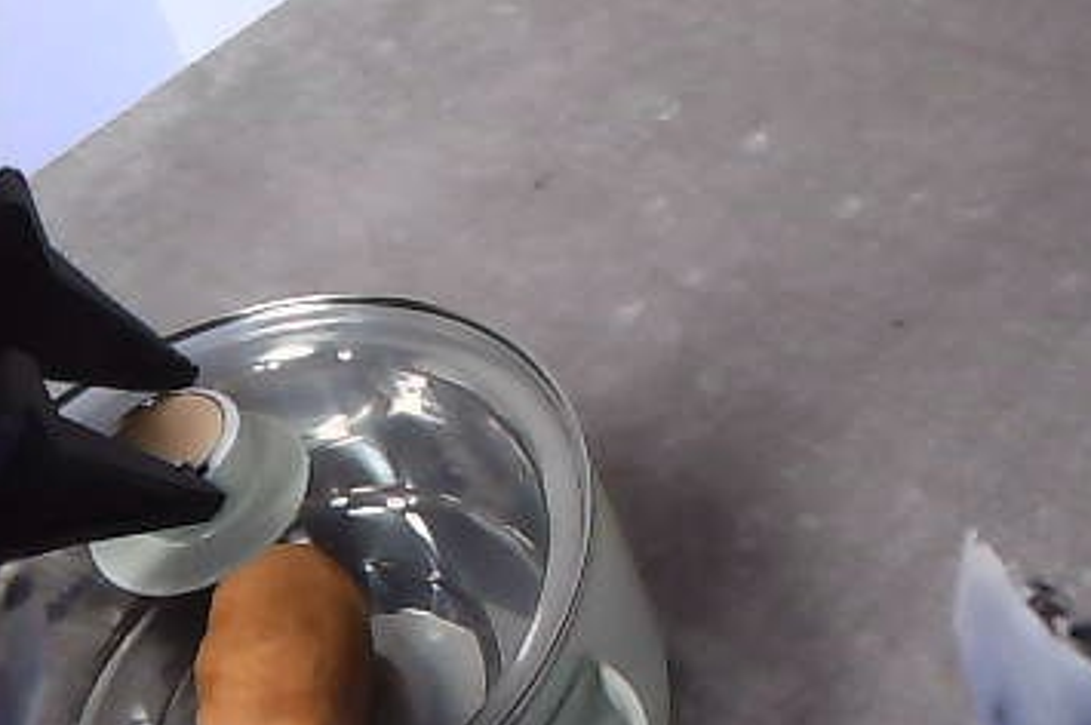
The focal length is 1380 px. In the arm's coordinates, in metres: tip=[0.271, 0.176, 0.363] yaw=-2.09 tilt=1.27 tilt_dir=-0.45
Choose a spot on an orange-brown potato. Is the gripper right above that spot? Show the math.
Orange-brown potato: at (281, 668)
Where the gripper would land: below the picture
Gap right in the picture ~ -0.121 m
Gap up in the picture ~ 0.192 m
Picture right, in the arm's axes = (cos(yaw), sin(yaw)) = (cos(-2.09), sin(-2.09)) = (-0.496, -0.868)
Picture up, in the arm's axes = (-sin(yaw), cos(yaw)) = (0.868, -0.496)
Move = gap right * picture right + gap up * picture up = -0.121 * (-0.496, -0.868) + 0.192 * (0.868, -0.496) = (0.227, 0.010) m
Target = tip + move = (0.271, 0.176) + (0.227, 0.010) = (0.498, 0.186) m
Length of the move = sqrt(0.227**2 + 0.010**2) = 0.227 m
Lined up (within 0.02 m)? 0.227 >= 0.02, so no
